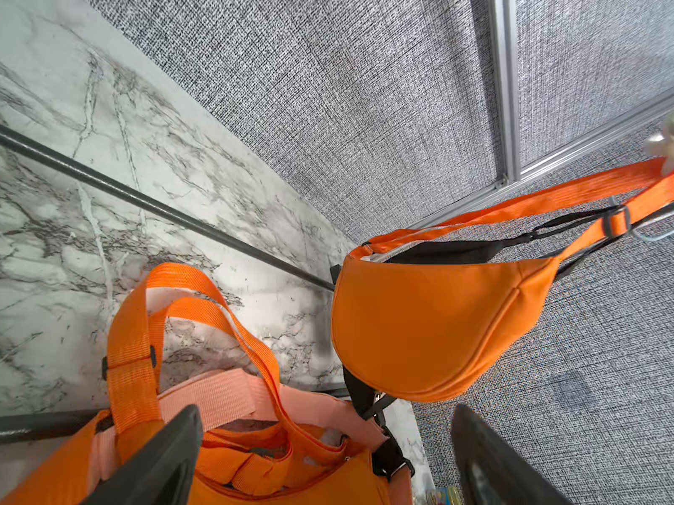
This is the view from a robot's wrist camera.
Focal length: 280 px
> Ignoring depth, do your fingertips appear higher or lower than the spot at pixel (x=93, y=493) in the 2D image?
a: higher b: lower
a
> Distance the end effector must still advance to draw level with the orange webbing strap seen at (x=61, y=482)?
0.011 m
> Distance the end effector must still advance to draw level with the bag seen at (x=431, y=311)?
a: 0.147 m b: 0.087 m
a
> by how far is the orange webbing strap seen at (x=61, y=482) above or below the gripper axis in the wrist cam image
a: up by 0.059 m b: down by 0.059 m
b
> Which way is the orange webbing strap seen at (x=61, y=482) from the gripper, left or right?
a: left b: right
a
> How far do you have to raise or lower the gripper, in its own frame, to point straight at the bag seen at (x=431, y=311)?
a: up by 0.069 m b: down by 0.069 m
b
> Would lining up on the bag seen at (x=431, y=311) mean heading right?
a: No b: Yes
b
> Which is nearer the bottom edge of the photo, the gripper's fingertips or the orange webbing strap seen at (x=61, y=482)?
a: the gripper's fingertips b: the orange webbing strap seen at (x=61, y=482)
b
